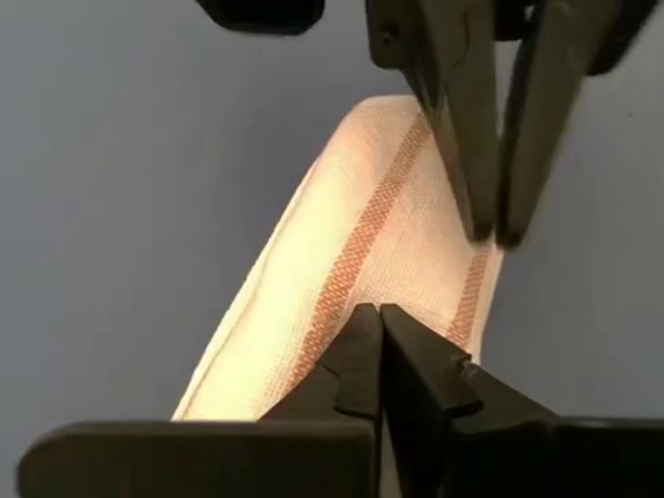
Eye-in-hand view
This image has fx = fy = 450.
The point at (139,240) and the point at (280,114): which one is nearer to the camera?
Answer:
the point at (139,240)
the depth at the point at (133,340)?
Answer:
approximately 138mm
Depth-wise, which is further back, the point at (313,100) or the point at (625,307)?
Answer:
the point at (313,100)
